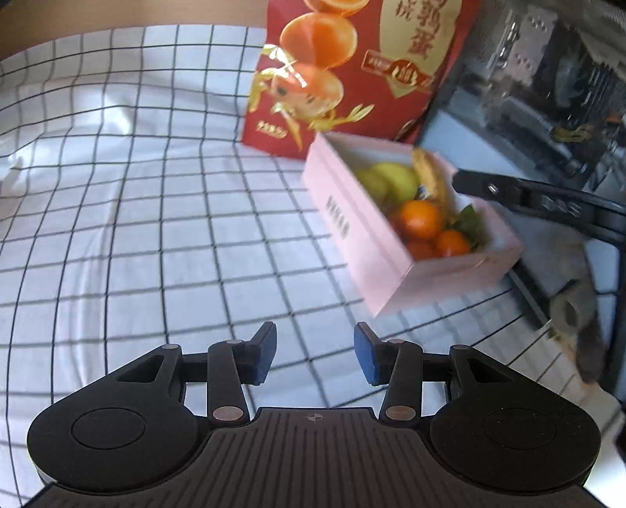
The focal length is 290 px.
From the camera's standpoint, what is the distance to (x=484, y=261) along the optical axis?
0.797 ft

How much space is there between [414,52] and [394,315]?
0.312 metres

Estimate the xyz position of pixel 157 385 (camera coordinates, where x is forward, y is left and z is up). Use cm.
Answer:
(6.6, 4.2, -3.4)

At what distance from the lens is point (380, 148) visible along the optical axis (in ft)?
1.121

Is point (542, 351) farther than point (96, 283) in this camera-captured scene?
Yes

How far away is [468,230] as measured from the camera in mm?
279

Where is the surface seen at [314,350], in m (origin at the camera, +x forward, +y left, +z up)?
(0.205, -0.001, -0.066)

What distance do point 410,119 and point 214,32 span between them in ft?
0.954

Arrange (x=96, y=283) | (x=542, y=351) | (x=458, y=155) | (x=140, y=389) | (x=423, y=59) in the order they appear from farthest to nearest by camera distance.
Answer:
1. (x=458, y=155)
2. (x=423, y=59)
3. (x=542, y=351)
4. (x=96, y=283)
5. (x=140, y=389)

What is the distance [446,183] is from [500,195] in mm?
240

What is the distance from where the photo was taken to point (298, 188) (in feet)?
1.103

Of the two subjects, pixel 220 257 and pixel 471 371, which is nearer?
pixel 471 371

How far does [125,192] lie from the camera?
259 millimetres

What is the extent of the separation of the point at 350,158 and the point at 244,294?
209 millimetres

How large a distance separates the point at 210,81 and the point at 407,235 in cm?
33.0

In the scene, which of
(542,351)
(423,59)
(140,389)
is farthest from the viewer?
(423,59)

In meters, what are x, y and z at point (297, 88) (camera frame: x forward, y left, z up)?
(0.305, 0.019, 0.200)

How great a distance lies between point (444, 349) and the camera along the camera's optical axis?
234mm

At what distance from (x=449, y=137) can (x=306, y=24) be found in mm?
263

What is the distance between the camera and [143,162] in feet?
0.982

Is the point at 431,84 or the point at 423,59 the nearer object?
the point at 423,59

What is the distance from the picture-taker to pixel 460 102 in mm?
404

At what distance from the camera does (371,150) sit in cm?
33.9
